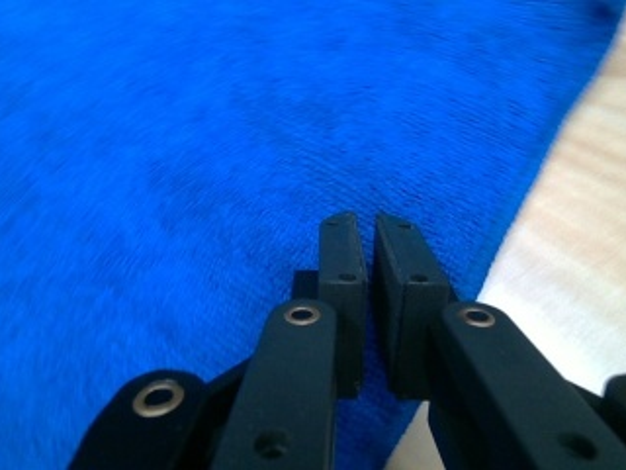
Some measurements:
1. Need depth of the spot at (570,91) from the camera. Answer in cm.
13.7 cm
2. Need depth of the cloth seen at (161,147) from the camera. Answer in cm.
13.8 cm
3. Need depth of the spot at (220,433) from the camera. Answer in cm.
6.1 cm
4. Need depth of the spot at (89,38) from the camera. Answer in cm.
17.2 cm
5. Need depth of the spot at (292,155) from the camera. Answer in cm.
12.6 cm
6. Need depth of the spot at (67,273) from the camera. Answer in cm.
11.6 cm
